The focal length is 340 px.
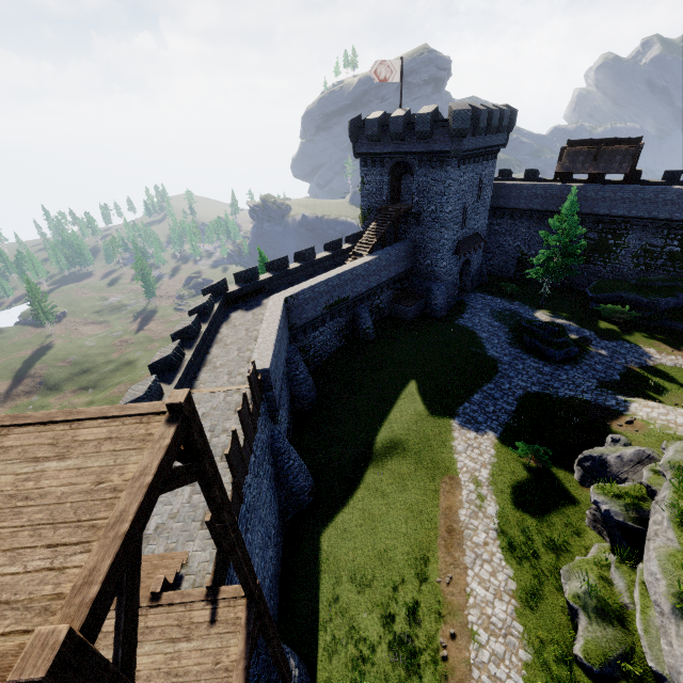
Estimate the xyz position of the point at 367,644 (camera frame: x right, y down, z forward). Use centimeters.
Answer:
(100, 1160, 1309)

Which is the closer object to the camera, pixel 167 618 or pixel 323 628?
pixel 167 618

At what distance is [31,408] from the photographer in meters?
64.4

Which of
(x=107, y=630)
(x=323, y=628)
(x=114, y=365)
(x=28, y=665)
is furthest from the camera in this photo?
(x=114, y=365)

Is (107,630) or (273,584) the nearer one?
(107,630)

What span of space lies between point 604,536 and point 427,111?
95.8ft

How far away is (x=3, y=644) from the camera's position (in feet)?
9.07

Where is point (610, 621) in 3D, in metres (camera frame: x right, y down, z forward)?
(9.20, 9.57, 11.66)

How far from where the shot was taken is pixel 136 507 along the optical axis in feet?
12.3

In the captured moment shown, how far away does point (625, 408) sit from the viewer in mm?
18625

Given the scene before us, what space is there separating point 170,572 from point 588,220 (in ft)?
143

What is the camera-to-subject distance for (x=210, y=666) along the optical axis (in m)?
7.06

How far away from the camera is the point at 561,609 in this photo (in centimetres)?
1259

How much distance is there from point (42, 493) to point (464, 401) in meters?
22.0

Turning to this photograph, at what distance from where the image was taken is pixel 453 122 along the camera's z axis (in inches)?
1009

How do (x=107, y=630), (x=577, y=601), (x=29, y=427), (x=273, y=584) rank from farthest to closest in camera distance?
(x=273, y=584), (x=577, y=601), (x=107, y=630), (x=29, y=427)

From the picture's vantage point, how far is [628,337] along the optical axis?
1114 inches

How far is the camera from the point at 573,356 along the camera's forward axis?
25859 mm

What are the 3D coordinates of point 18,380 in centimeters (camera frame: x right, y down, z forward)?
(-6523, 787, 6900)

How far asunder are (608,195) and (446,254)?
55.0 ft

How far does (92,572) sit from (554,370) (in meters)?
27.4

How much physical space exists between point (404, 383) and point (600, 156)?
98.8ft

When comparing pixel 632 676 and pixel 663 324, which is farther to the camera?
pixel 663 324
